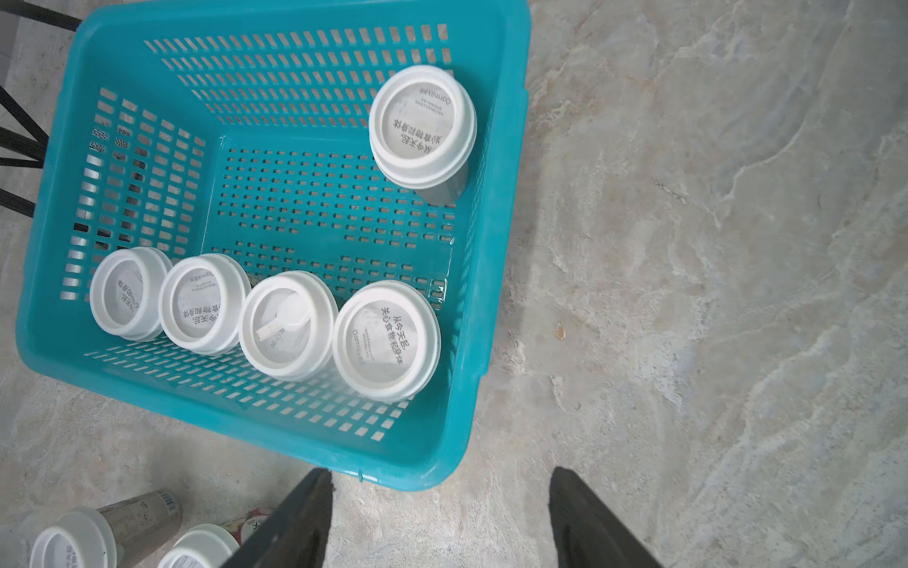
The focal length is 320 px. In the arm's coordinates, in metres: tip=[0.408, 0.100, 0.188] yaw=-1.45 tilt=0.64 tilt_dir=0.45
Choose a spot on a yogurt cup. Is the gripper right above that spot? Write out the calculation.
Yogurt cup: at (421, 113)
Spot straight below the gripper: (475, 425)
Error right in the picture ≈ -0.037 m
Error up in the picture ≈ 0.180 m
Picture right, in the arm's axes = (cos(yaw), sin(yaw)) = (cos(-1.45), sin(-1.45)) = (0.121, -0.993)
Picture up, in the arm's axes = (-sin(yaw), cos(yaw)) = (0.993, 0.121)
Move = error right × picture right + error up × picture up = -0.037 × (0.121, -0.993) + 0.180 × (0.993, 0.121) = (0.174, 0.059) m
Target = tip + move = (0.408, 0.100) + (0.174, 0.059) = (0.582, 0.159) m
Distance to move = √(0.174² + 0.059²) = 0.184 m
Lined up (within 0.02 m)? 0.184 ≥ 0.02, so no
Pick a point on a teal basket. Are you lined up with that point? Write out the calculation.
Teal basket: at (209, 148)
Spot straight below the gripper: (475, 425)
Error right in the picture ≈ -0.291 m
Error up in the picture ≈ 0.230 m
Picture right, in the arm's axes = (cos(yaw), sin(yaw)) = (cos(-1.45), sin(-1.45)) = (0.121, -0.993)
Picture up, in the arm's axes = (-sin(yaw), cos(yaw)) = (0.993, 0.121)
Move = error right × picture right + error up × picture up = -0.291 × (0.121, -0.993) + 0.230 × (0.993, 0.121) = (0.193, 0.317) m
Target = tip + move = (0.408, 0.100) + (0.193, 0.317) = (0.601, 0.417) m
Distance to move = √(0.193² + 0.317²) = 0.371 m
Lined up (within 0.02 m)? 0.371 ≥ 0.02, so no
